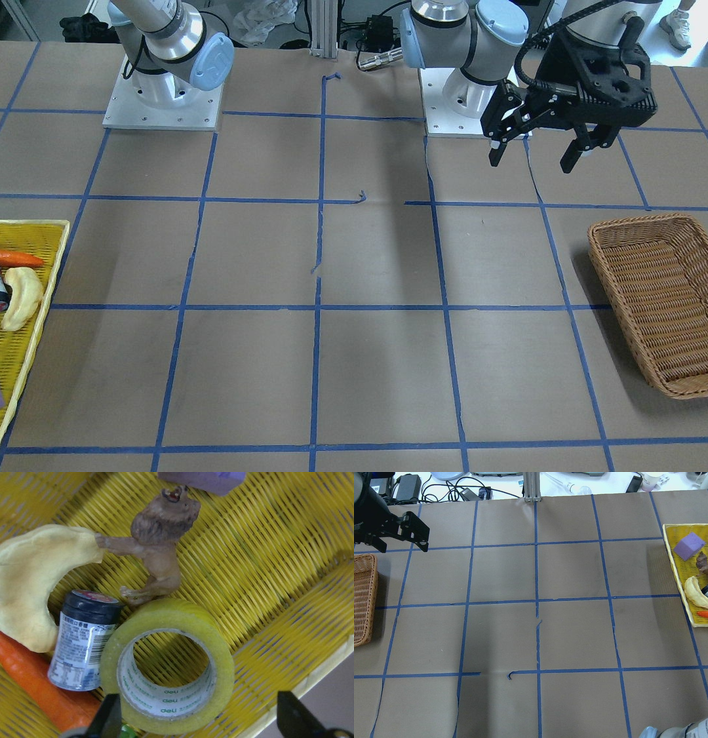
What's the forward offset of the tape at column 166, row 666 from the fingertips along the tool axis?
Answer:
10.2 centimetres
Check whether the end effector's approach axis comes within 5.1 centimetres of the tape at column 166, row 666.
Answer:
yes
